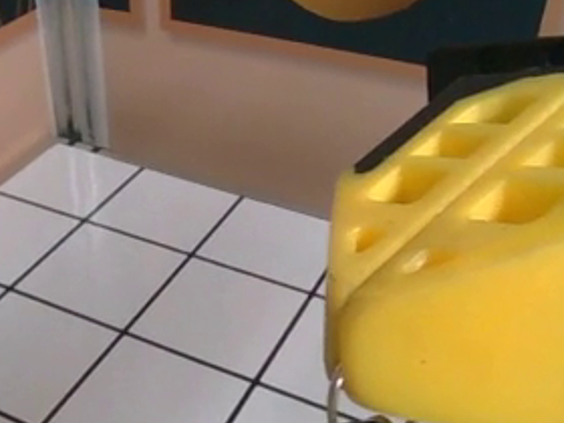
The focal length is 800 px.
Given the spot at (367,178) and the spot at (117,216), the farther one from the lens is the spot at (117,216).
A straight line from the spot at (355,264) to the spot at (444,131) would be 0.037 meters long.
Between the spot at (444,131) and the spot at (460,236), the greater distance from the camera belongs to the spot at (444,131).
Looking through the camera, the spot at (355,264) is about 0.111 meters away.
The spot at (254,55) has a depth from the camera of 0.720 meters.
